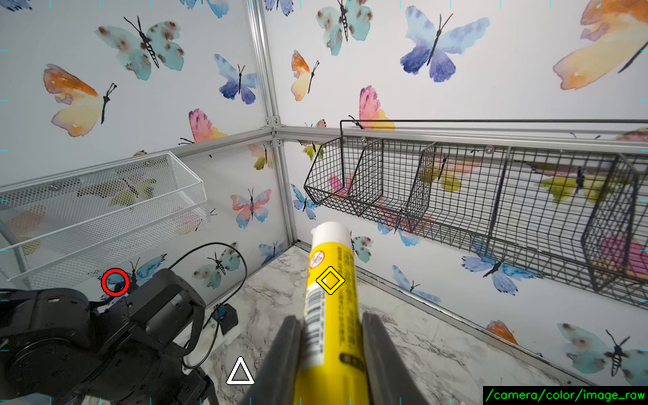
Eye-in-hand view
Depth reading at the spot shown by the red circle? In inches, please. 20.7 inches
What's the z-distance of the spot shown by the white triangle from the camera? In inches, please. 18.9 inches
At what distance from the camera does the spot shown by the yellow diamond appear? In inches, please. 3.4 inches
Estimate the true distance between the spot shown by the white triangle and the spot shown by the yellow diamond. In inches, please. 20.9 inches
